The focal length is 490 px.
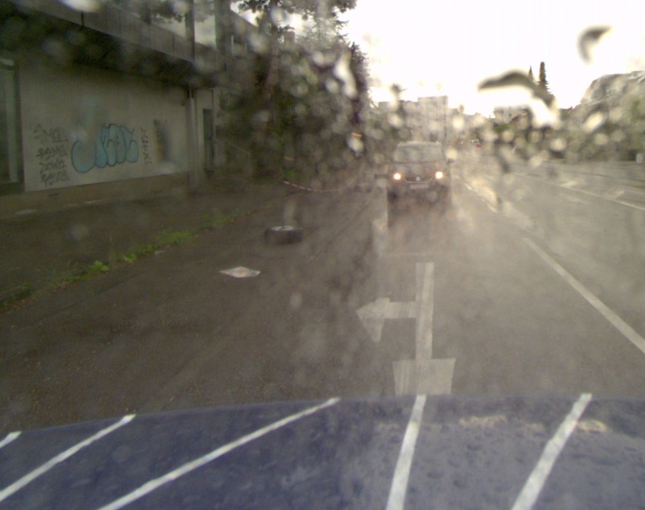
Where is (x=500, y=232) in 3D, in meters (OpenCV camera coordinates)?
(3.37, -0.38, 8.84)

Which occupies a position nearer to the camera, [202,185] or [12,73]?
[12,73]

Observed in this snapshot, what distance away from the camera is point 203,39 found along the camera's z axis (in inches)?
689

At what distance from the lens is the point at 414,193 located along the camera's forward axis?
12.5 metres

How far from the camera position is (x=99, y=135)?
13.5 meters

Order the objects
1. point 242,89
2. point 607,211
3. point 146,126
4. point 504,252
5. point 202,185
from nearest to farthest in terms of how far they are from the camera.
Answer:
point 504,252
point 607,211
point 146,126
point 202,185
point 242,89

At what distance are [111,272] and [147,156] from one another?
9330mm

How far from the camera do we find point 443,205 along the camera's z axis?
12.9 meters

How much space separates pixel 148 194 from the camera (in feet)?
52.1

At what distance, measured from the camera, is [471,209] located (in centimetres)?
1194

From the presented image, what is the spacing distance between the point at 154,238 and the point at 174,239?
1.62ft

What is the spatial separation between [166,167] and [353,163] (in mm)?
24185

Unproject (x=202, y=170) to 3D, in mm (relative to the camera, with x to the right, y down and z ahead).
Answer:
(-4132, -3144, 18571)

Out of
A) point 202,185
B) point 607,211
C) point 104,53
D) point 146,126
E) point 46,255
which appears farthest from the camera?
point 202,185

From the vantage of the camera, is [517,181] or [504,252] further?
[517,181]

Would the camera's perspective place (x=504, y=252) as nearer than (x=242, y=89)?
Yes

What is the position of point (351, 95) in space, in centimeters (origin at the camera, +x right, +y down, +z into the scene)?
(188, -1004, 3012)

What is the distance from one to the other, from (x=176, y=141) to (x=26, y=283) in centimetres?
1128

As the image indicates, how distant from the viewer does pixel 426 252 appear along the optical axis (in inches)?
303

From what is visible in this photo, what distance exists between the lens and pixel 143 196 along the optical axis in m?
15.7

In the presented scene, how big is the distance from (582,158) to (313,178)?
26.7 meters

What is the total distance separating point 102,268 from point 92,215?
18.9 ft

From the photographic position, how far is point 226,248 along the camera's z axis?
28.4ft
